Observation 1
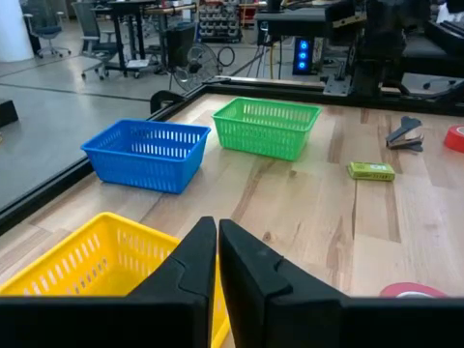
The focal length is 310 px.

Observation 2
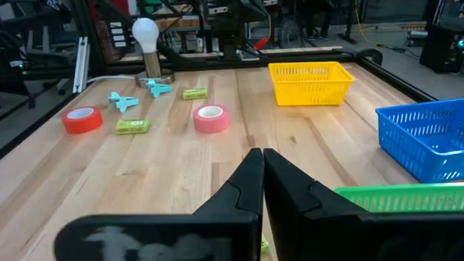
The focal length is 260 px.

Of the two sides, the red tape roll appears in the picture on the left.
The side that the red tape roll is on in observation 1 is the right.
